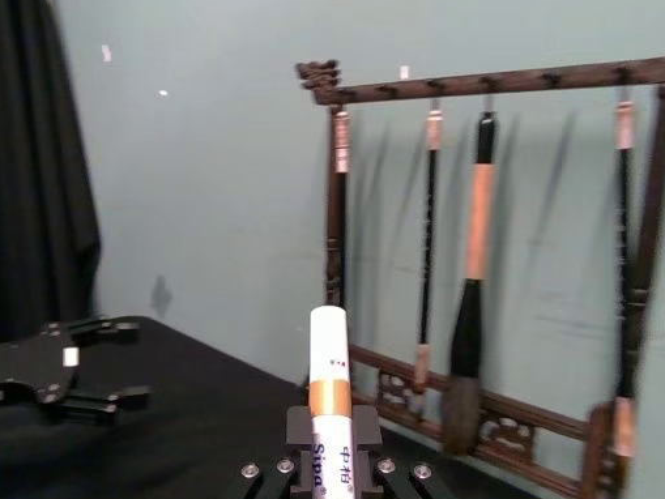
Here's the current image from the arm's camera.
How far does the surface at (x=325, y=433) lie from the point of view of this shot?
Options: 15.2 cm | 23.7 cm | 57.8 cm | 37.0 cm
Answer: 15.2 cm
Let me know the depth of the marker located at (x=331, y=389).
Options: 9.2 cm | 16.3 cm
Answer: 16.3 cm
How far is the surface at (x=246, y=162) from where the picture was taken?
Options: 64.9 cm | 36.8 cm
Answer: 64.9 cm
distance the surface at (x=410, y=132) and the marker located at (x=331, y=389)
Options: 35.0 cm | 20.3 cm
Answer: 35.0 cm
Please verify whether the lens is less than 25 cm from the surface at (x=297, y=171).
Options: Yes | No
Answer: No
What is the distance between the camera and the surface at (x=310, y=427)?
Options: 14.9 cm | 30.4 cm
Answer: 14.9 cm
